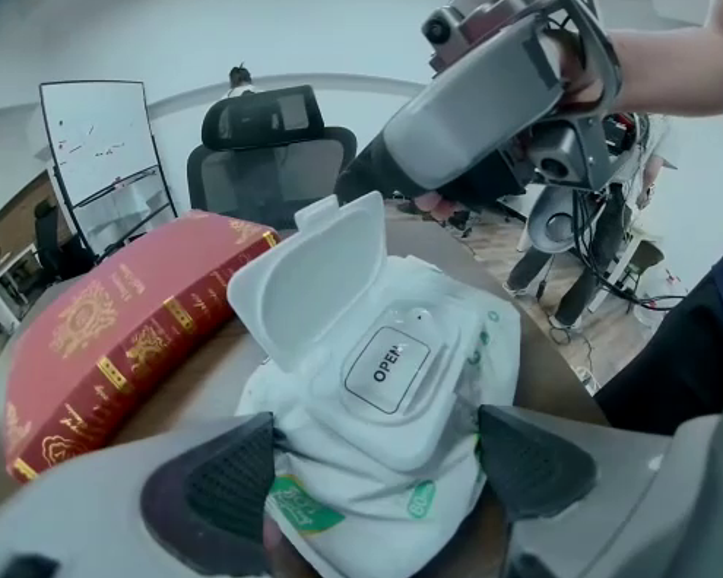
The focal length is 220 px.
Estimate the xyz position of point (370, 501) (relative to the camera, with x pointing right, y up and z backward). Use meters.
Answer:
(0.002, -0.079, -0.061)

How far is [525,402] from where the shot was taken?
0.383 ft

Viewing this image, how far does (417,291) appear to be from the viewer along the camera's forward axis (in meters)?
0.143

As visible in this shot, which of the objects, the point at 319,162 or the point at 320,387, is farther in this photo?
the point at 319,162

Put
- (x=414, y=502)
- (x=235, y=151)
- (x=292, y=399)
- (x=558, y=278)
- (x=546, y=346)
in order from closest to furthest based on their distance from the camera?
(x=414, y=502) < (x=292, y=399) < (x=546, y=346) < (x=235, y=151) < (x=558, y=278)

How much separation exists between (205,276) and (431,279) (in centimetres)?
16.9

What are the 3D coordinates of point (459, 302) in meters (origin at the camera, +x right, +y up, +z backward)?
(0.061, -0.008, -0.130)

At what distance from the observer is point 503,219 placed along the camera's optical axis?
107.11 inches

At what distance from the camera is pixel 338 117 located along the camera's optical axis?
218.8 centimetres

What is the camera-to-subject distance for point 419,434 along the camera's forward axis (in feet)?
0.247

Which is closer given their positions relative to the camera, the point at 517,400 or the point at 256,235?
the point at 517,400

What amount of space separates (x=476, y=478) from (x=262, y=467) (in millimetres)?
88

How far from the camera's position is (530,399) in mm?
118

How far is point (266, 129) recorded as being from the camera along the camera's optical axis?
552 millimetres

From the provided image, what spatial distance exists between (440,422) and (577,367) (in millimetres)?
1561

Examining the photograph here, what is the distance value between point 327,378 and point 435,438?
54 millimetres

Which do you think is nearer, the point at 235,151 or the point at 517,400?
the point at 517,400

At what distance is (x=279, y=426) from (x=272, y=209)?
0.633 meters

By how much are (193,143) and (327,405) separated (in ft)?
10.001

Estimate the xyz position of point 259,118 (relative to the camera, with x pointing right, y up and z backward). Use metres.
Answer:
(-0.298, 0.495, -0.532)

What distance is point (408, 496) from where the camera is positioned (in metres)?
0.061

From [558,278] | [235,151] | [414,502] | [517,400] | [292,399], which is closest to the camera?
[414,502]

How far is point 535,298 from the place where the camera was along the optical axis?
140.2 cm
